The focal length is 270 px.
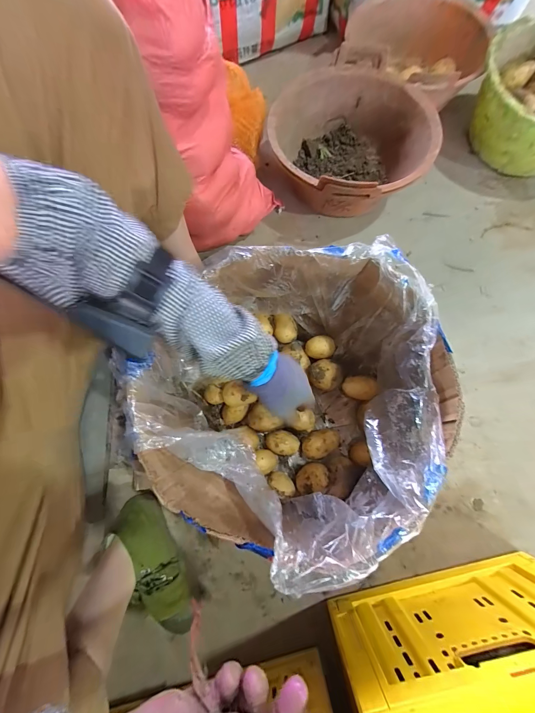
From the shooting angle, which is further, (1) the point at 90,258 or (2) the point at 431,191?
(2) the point at 431,191

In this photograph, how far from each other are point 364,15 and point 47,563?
139.8cm

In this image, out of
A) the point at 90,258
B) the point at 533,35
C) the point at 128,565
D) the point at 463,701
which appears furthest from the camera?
the point at 533,35

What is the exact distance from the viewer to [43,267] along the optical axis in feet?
0.695

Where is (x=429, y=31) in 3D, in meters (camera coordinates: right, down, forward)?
(0.472, -0.947, 0.797)

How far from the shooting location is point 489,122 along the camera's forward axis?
69.8 cm

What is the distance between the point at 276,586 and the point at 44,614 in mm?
240

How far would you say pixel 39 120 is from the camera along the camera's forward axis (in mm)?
304

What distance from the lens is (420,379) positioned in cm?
38.9

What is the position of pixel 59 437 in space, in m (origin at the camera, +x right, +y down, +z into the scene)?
(-0.254, 0.099, 0.335)

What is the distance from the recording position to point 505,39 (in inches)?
26.16

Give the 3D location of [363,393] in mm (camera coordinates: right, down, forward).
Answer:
(199, 76, 565)

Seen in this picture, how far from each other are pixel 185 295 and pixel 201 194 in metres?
0.340

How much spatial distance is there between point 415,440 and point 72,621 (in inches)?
19.70

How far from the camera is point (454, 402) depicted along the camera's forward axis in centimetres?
36.3

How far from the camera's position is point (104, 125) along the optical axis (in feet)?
1.042

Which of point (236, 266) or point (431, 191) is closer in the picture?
point (236, 266)

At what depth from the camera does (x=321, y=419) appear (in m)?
0.597

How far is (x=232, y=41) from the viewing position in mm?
834

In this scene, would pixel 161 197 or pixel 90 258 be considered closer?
pixel 90 258

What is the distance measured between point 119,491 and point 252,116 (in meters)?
0.922

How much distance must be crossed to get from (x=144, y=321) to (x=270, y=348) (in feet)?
0.453

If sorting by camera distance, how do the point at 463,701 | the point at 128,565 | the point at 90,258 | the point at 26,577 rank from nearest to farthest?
the point at 90,258
the point at 26,577
the point at 463,701
the point at 128,565
